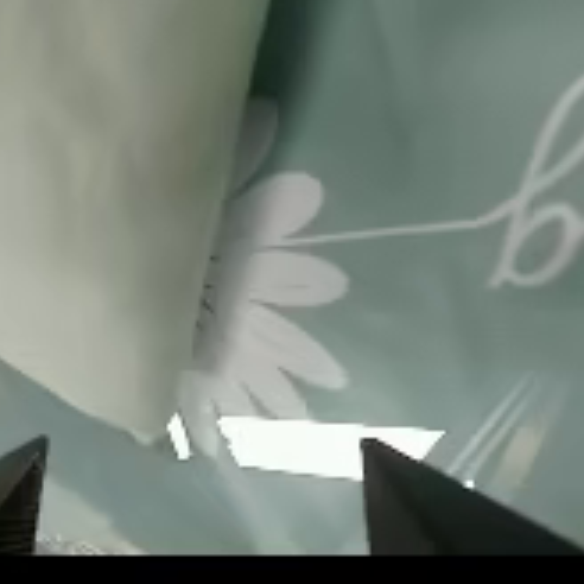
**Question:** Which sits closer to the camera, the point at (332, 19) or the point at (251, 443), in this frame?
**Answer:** the point at (332, 19)

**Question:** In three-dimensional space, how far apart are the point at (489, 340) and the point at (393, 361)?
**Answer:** roughly 25 millimeters

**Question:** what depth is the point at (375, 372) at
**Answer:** roughly 193 millimeters

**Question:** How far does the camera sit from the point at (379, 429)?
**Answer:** roughly 199 millimeters

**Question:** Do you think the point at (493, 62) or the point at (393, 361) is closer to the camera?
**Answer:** the point at (493, 62)

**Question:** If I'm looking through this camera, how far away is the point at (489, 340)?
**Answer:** roughly 171 millimeters

